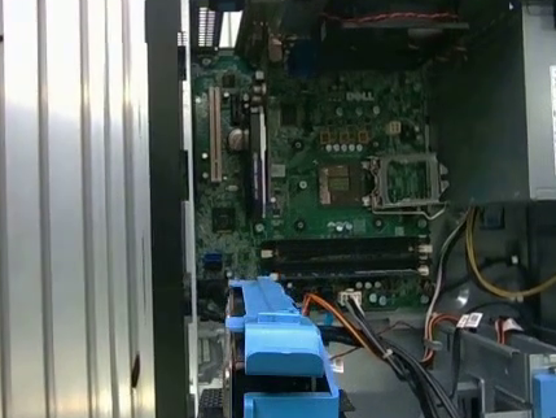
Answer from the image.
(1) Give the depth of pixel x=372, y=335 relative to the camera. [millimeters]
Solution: ~437 mm
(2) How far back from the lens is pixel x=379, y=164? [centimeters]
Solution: ~49.3 cm
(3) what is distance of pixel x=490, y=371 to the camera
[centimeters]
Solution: ~40.6 cm
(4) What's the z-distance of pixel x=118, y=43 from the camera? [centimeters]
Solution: ~48.4 cm
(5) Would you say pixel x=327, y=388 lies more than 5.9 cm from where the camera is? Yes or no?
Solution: yes
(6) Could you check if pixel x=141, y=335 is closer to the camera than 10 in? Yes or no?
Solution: no
